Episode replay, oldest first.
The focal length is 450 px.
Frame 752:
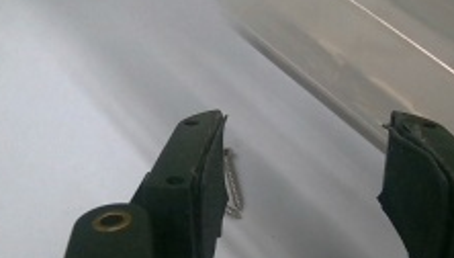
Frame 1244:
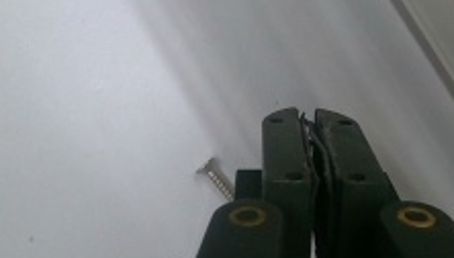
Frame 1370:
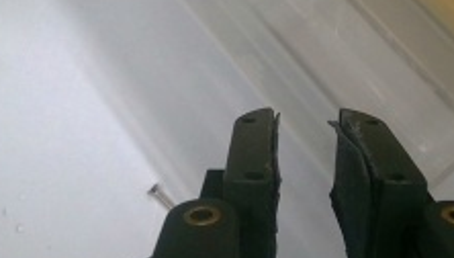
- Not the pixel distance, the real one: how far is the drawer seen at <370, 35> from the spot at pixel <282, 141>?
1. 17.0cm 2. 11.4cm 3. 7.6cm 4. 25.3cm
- 3.
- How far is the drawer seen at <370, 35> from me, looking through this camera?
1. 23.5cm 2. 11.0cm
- 1.
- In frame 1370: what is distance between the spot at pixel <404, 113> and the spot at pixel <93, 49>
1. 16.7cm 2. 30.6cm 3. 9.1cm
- 1.
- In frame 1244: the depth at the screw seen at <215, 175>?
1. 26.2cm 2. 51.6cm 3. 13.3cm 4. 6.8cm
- 3.
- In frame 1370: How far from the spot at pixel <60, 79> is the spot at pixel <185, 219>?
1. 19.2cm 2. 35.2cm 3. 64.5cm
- 1.
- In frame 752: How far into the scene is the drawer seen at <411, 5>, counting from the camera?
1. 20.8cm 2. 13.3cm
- 1.
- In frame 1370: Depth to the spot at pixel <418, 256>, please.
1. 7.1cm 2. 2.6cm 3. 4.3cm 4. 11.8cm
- 1.
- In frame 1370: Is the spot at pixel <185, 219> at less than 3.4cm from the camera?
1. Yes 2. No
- 2.
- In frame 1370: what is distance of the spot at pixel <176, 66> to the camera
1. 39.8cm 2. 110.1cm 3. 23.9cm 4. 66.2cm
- 3.
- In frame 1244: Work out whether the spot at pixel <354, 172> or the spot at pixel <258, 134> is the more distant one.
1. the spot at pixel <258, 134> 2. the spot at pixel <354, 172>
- 1.
